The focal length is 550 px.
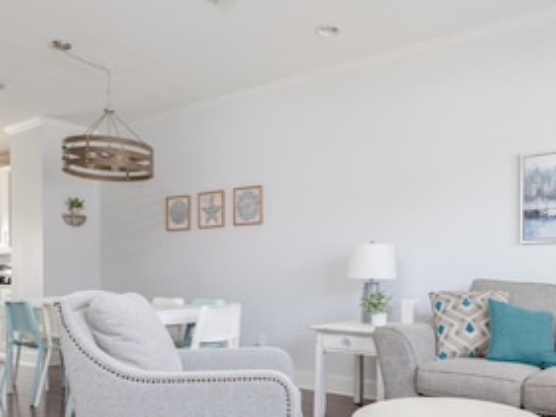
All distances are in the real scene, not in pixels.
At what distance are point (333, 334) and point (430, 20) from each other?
218 cm

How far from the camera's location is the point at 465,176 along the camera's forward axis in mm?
3798

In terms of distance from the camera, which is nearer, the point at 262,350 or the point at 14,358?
the point at 262,350

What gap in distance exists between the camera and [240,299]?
5.04 meters

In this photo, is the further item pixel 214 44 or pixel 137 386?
pixel 214 44

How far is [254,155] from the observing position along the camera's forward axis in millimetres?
5071

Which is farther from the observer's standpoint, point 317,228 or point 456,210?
point 317,228

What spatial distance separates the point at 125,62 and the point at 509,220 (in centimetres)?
315

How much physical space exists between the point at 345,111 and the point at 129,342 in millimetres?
2936

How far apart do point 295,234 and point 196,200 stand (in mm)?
1273

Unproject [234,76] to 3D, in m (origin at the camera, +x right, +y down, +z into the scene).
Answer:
(-0.34, -1.08, 4.88)

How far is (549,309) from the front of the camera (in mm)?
3052

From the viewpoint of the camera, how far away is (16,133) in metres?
6.52

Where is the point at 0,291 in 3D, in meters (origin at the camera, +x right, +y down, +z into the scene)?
(-3.20, 1.01, 6.73)

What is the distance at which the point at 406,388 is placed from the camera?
2.86 m

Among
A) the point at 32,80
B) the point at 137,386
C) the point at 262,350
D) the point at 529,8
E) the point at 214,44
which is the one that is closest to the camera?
the point at 137,386

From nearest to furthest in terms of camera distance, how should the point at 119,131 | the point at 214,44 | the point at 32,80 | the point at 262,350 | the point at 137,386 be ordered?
the point at 137,386 → the point at 262,350 → the point at 214,44 → the point at 32,80 → the point at 119,131

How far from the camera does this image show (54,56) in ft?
15.0

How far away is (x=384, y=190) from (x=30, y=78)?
310 centimetres

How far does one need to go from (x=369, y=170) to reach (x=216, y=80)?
5.27 ft

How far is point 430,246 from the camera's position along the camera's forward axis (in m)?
3.88

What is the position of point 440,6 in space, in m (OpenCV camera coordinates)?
(1.03, -1.24, 3.59)

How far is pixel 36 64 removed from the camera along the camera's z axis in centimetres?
472
